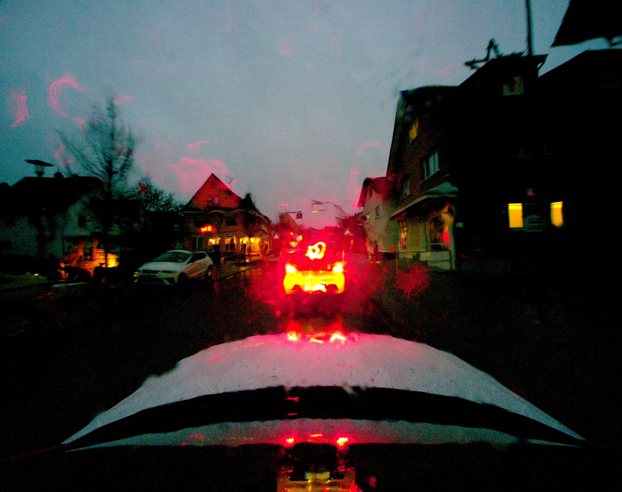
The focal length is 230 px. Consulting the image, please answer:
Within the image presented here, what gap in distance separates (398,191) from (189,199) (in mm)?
31161

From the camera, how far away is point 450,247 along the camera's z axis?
413 inches

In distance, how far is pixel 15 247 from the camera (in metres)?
25.4

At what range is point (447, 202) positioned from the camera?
10.6 m

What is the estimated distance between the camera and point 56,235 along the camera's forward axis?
2586 cm

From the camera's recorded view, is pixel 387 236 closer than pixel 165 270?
No

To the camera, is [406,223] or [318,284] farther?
[406,223]

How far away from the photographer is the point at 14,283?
13.9 feet

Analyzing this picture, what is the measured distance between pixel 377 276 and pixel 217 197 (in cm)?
3310

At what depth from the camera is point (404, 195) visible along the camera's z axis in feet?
55.4

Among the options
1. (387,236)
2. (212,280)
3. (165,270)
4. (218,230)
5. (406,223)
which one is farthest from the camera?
(218,230)

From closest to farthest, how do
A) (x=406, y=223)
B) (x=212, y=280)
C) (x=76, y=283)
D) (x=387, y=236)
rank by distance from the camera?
(x=76, y=283) → (x=212, y=280) → (x=406, y=223) → (x=387, y=236)

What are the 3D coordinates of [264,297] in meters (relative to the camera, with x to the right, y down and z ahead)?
(-1.56, 1.58, 7.09)

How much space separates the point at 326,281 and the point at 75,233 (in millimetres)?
35516

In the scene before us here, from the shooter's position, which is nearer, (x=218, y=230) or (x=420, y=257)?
(x=420, y=257)

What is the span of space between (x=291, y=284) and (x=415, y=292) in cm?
356

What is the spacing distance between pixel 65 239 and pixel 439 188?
37.1 metres

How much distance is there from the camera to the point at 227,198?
120 ft

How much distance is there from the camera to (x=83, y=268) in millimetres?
12390

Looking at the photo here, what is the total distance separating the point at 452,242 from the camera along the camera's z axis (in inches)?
403

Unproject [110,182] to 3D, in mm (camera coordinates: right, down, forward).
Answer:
(-6274, -1857, 7115)

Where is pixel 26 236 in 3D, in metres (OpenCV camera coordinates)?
(-31.66, -0.82, 25.52)

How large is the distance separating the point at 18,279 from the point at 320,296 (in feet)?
19.4
